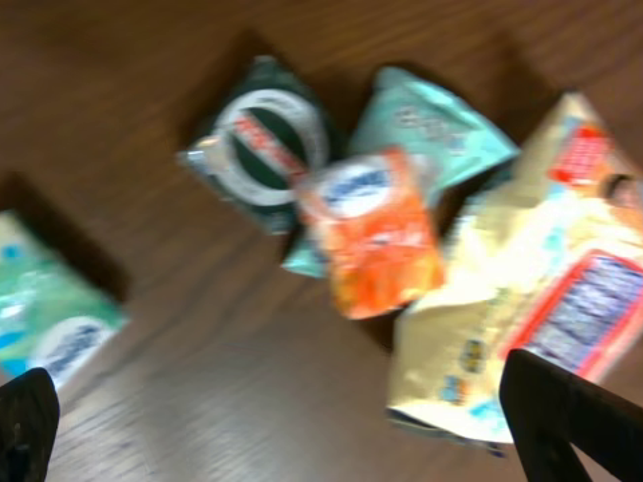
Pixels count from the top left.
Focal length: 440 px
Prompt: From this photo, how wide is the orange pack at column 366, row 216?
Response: 0.052 metres

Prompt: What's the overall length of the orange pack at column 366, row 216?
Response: 0.074 metres

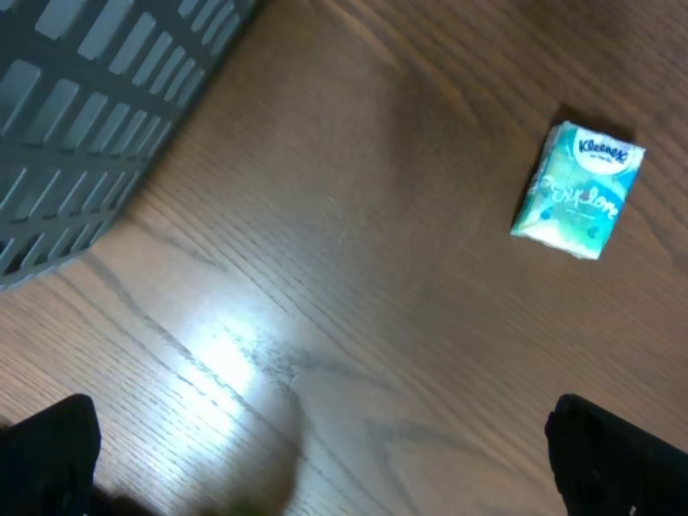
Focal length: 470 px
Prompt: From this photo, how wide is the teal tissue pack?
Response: 0.053 metres

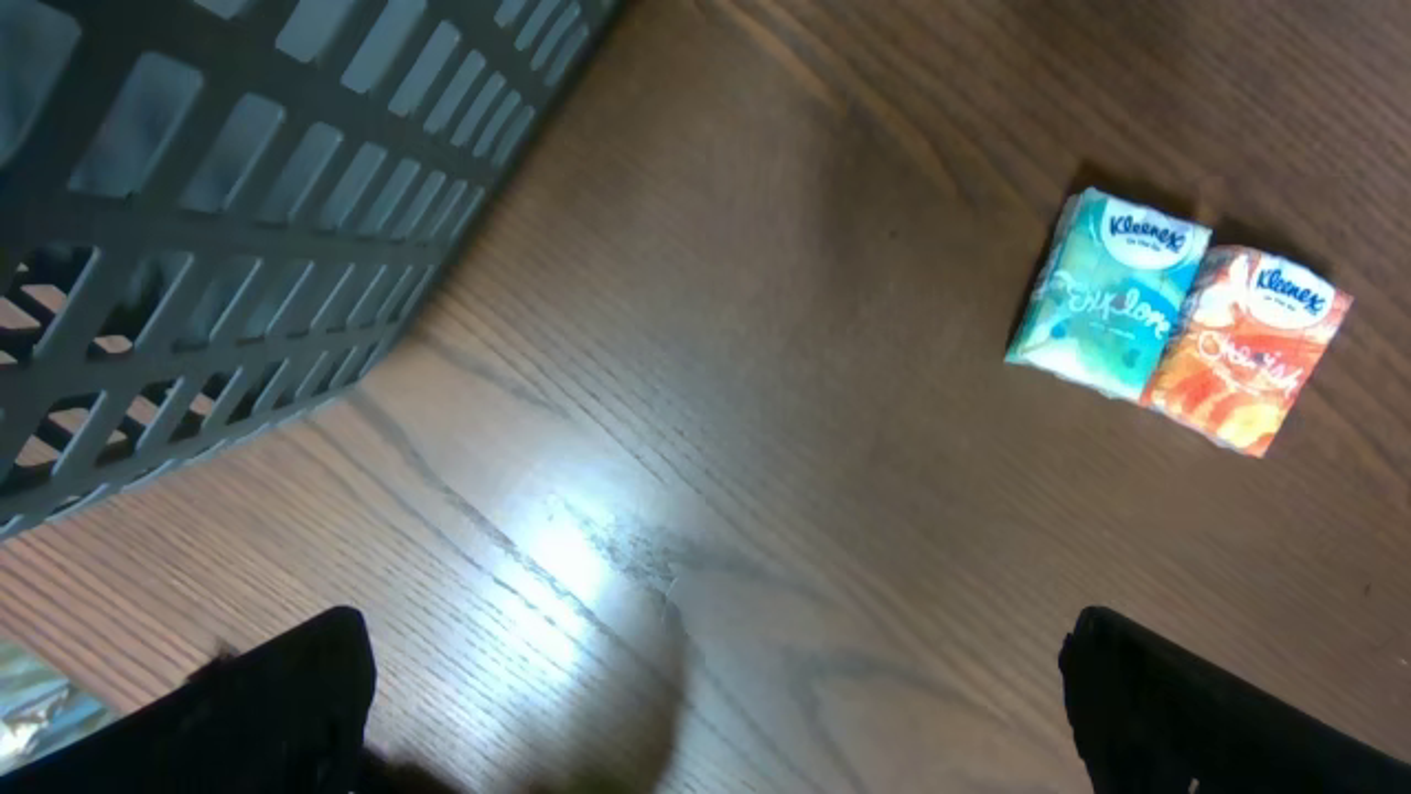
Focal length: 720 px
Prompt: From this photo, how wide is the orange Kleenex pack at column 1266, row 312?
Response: 0.055 metres

